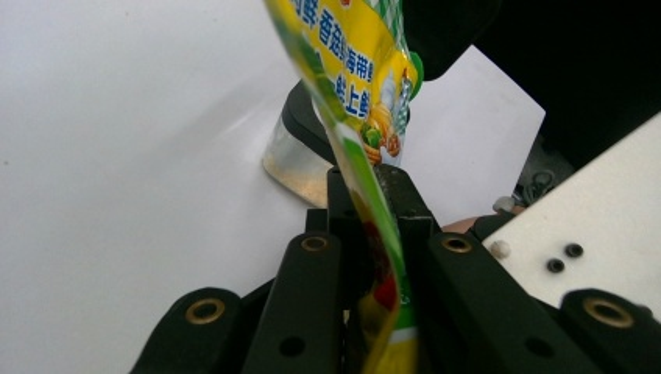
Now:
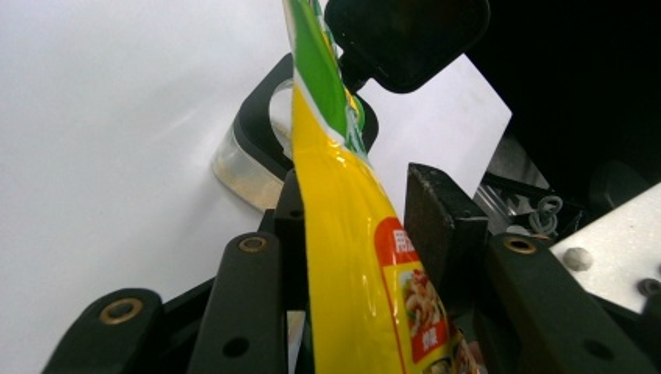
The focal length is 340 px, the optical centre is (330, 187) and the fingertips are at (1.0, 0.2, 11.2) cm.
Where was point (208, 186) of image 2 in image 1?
[259, 180]
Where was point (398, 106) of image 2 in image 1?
[428, 108]
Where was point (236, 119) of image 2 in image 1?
[284, 109]
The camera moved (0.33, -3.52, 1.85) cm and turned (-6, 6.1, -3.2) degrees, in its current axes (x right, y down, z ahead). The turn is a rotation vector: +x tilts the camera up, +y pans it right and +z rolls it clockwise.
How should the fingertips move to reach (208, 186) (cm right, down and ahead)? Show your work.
Same point in image 1: (259, 180)
Lens distortion: small
With the camera's turn undone = (259, 180) rotated by (6, -6.1, 3.2) degrees = (221, 138)
Disparity in y = 138 - 186 = -48 px
Pixels from centre = 138 - 187 = -49 px
Depth = (focal length * move down - pixels from centre * move ahead) / disparity = (340 * (-3.52) - (-49) * 1.85) / (-48) = (-1196.8 - (-90.65)) / (-48) = -1106.15 / (-48) = 23.0 cm
Right of the camera = (x - centre x) * depth / focal length = (208 - 330) * 23.0 / 340 = -8.3 cm
Down from the camera = (y - centre y) * depth / focal length = (186 - 187) * 23.0 / 340 = -0.1 cm
From the fingertips = (right, down, depth) - fingertips = (-8.3, -0.1, 23.0) - (1.0, 0.2, 11.2) = (-9.3, -0.3, 11.8) cm
Between the fingers? no
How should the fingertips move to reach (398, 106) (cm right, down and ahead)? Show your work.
Same point in image 1: (428, 108)
Lens distortion: small
With the camera's turn undone = (428, 108) rotated by (6, -6.1, 3.2) degrees = (397, 77)
Disparity in y = 77 - 106 = -29 px
Pixels from centre = 77 - 187 = -110 px
Depth = (focal length * move down - pixels from centre * move ahead) / disparity = (340 * (-3.52) - (-110) * 1.85) / (-29) = (-1196.8 - (-203.5)) / (-29) = -993.3 / (-29) = 34.3 cm
Right of the camera = (x - centre x) * depth / focal length = (398 - 330) * 34.3 / 340 = 6.9 cm
Down from the camera = (y - centre y) * depth / focal length = (106 - 187) * 34.3 / 340 = -8.2 cm
From the fingertips = (right, down, depth) - fingertips = (6.9, -8.2, 34.3) - (1.0, 0.2, 11.2) = (5.9, -8.4, 23.1) cm
Between the fingers? no
